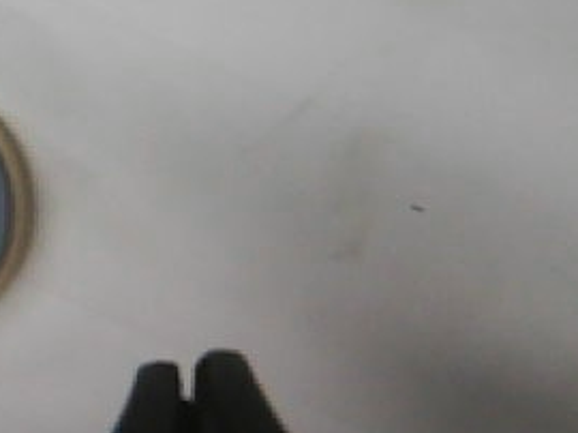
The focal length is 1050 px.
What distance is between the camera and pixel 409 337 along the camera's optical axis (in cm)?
25.9

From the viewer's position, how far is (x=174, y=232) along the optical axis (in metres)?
0.25

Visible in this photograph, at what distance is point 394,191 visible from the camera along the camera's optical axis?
25.7 centimetres

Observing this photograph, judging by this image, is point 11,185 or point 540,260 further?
point 540,260

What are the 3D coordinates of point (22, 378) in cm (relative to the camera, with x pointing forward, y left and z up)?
(25.0, 6.4, -3.9)

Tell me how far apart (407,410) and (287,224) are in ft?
0.17

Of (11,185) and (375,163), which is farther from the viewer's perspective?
(375,163)

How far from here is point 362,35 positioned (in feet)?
0.83

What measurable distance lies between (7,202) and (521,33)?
0.420 feet

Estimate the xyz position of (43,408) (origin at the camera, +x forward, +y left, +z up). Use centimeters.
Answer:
(25.1, 5.9, -4.6)

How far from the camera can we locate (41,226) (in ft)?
0.82

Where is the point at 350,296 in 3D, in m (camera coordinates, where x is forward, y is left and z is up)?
(0.257, -0.014, -0.019)

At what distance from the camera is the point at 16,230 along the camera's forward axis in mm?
239

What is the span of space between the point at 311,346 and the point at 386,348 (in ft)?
0.06

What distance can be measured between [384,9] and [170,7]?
51 mm

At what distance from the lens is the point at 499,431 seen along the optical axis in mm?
263

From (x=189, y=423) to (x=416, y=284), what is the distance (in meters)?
0.17

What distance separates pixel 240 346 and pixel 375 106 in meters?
0.07

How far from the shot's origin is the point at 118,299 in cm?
25.2

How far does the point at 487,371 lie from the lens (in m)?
0.26
